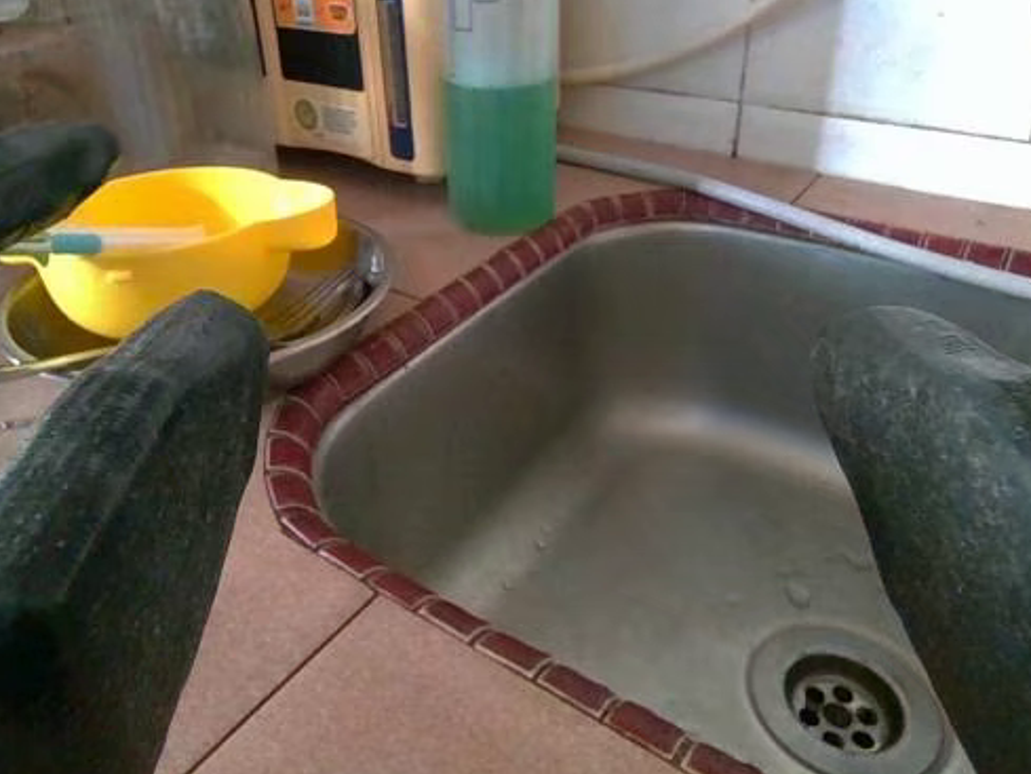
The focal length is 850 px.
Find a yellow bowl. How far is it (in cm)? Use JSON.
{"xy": [222, 264], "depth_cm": 32.1}
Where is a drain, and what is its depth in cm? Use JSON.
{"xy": [840, 699], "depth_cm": 38.3}
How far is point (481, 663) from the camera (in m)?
0.212
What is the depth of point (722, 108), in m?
0.534
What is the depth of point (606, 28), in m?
0.559
